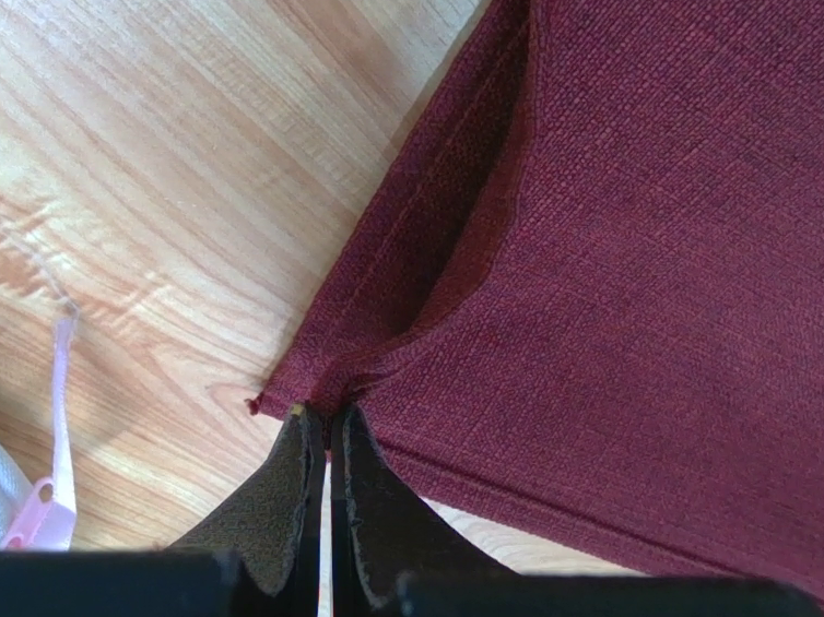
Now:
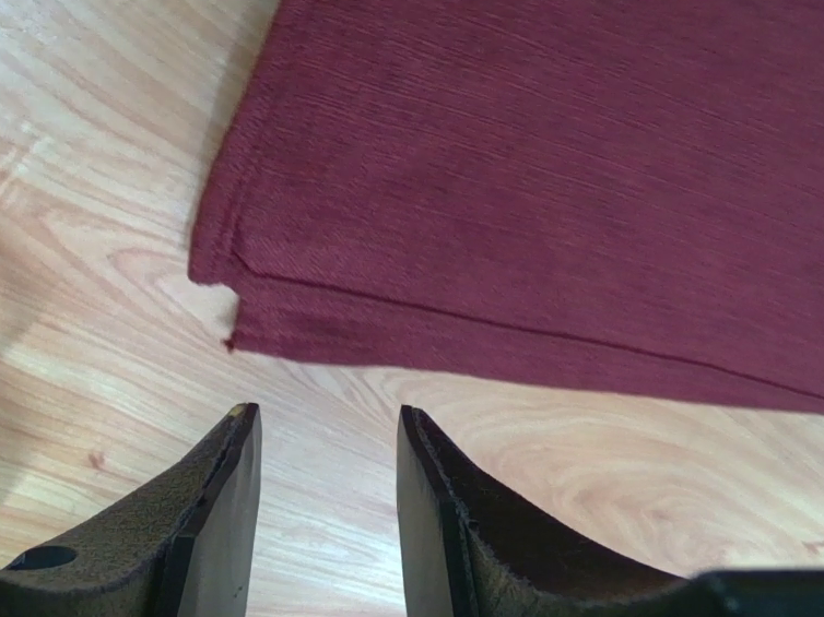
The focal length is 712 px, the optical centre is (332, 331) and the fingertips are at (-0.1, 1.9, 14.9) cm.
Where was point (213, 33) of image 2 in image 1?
[346, 216]
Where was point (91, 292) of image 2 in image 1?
[184, 413]
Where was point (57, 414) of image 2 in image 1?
[131, 506]
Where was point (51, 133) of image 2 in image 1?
[174, 283]
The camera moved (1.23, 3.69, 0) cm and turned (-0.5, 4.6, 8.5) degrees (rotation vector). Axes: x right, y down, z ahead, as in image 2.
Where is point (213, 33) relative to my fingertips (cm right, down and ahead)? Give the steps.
Match in image 1: (346, 216)
Lens distortion: small
Without the rotation = (346, 216) rotated by (0.5, -4.6, -8.5) degrees = (271, 213)
Shift in y = 213 - 33 = 180 px
Pixels from centre = 213 - 331 = -118 px
Depth = (focal length · move down - pixels from centre · move ahead) / shift = (712 · 3.69 - (-118) · 0) / 180 = (2627.28 - 0) / 180 = 2627.28 / 180 = 14.6 cm
Right of the camera = (x - centre x) · depth / focal length = (213 - 332) · 14.6 / 712 = -2.4 cm
Down from the camera = (y - centre y) · depth / focal length = (33 - 331) · 14.6 / 712 = -6.1 cm
Offset = (right, down, depth) - fingertips = (-2.4, -6.1, 14.6) - (-0.1, 1.9, 14.9) = (-2.3, -8.0, -0.3) cm
Would the fingertips close on that exact spot? no
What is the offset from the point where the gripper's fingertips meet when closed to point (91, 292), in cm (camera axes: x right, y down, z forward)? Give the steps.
Match in image 1: (184, 413)
Lens distortion: small
Without the rotation = (184, 413) rotated by (0.5, -4.6, -8.5) degrees = (137, 434)
Shift in y = 434 - 292 = 142 px
Pixels from centre = 434 - 331 = 103 px
Depth = (focal length · move down - pixels from centre · move ahead) / shift = (712 · 3.69 - 103 · 0) / 142 = (2627.28 - 0) / 142 = 2627.28 / 142 = 18.5 cm
Right of the camera = (x - centre x) · depth / focal length = (91 - 332) · 18.5 / 712 = -6.3 cm
Down from the camera = (y - centre y) · depth / focal length = (292 - 331) · 18.5 / 712 = -1.0 cm
Offset = (right, down, depth) - fingertips = (-6.3, -1.0, 18.5) - (-0.1, 1.9, 14.9) = (-6.2, -2.9, 3.6) cm
Would the fingertips close on that exact spot? no
